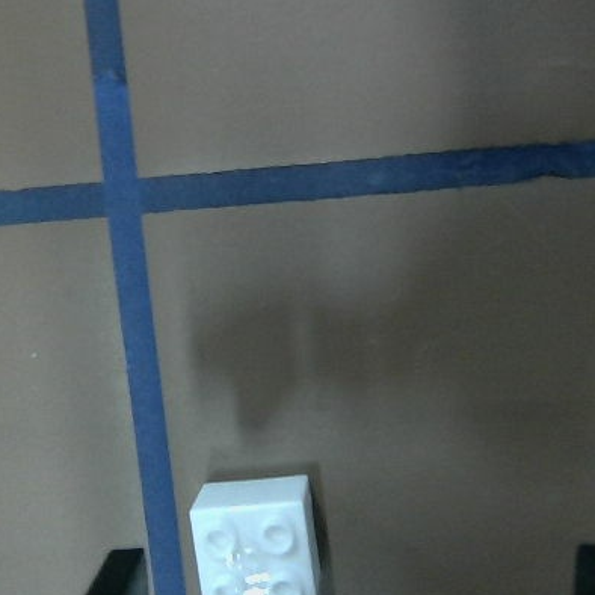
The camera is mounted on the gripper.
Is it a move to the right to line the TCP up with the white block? No
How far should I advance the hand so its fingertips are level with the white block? Roughly 0.030 meters
